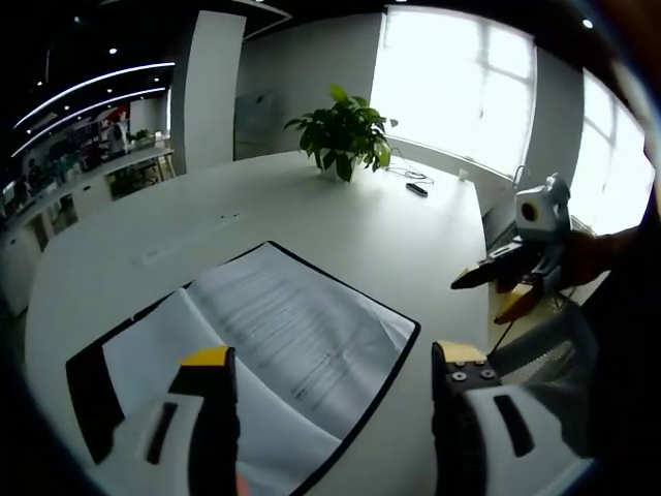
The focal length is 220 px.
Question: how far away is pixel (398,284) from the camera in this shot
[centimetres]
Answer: 36 centimetres.

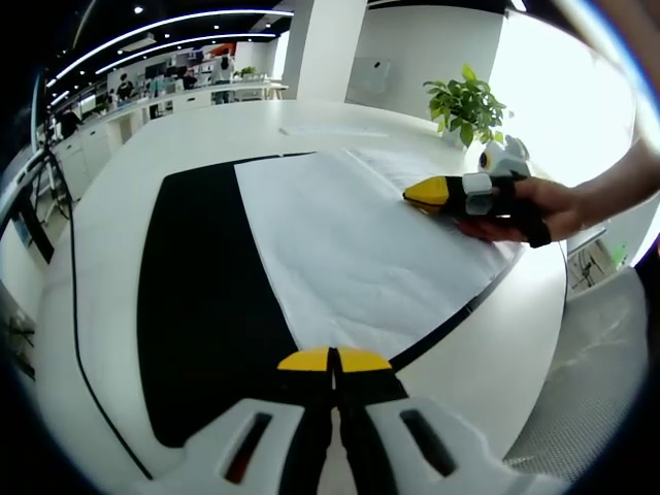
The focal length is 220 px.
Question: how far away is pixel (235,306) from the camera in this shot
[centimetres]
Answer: 13 centimetres.

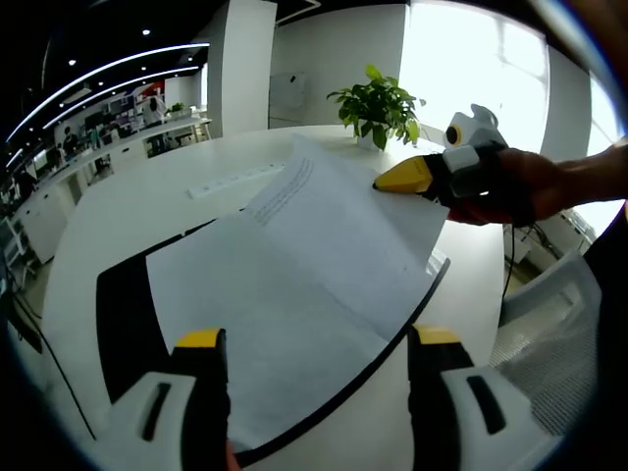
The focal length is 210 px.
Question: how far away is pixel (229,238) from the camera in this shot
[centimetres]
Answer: 28 centimetres.

